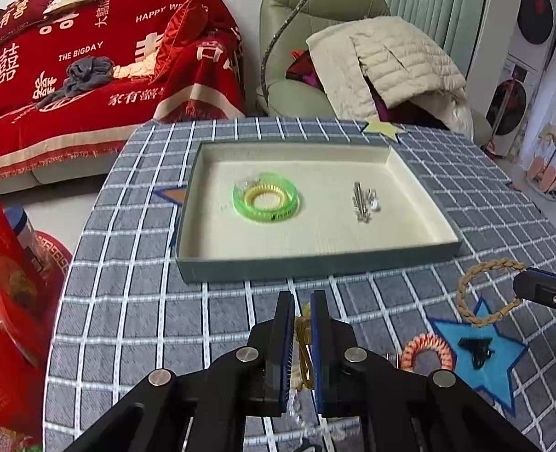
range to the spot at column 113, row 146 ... 937 mm
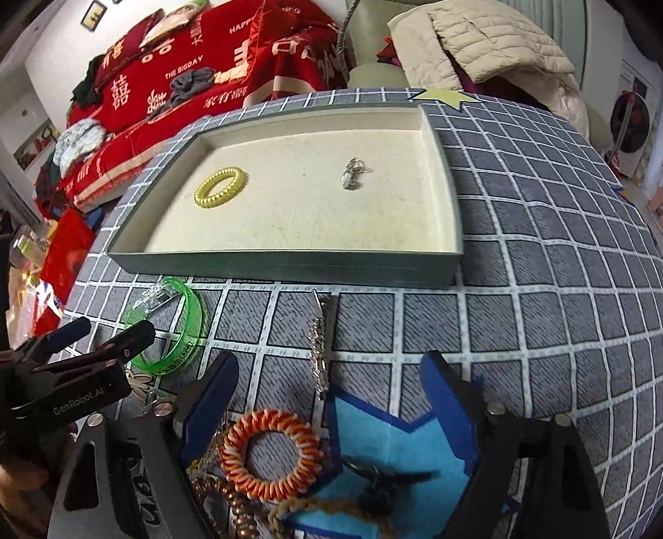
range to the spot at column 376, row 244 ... 177 mm
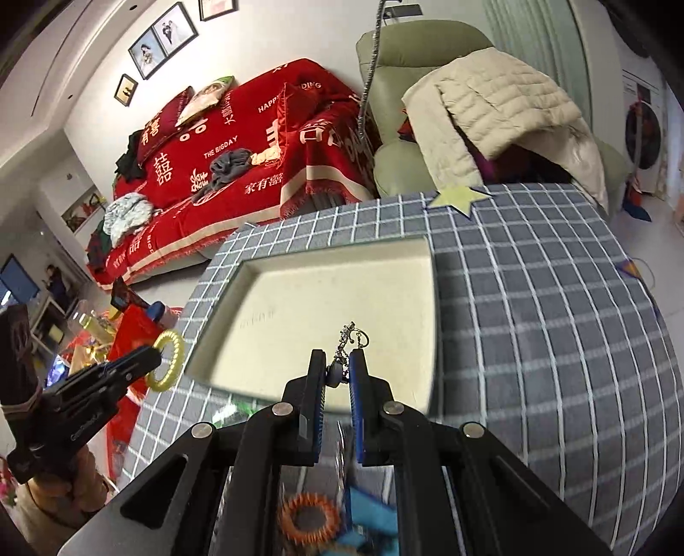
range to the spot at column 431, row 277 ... 261 mm
